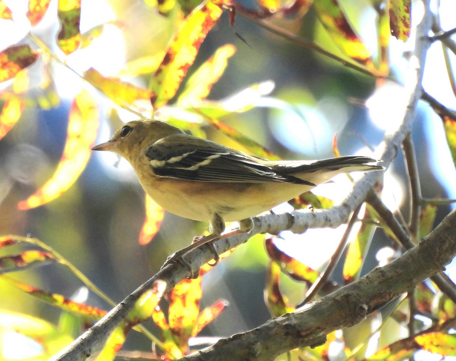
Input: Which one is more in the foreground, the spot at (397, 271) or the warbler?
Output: the spot at (397, 271)
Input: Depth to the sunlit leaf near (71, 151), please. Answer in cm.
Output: 28 cm
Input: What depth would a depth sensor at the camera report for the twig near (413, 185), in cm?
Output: 30 cm
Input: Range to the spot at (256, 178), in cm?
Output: 30 cm
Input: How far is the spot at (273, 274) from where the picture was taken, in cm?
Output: 28 cm
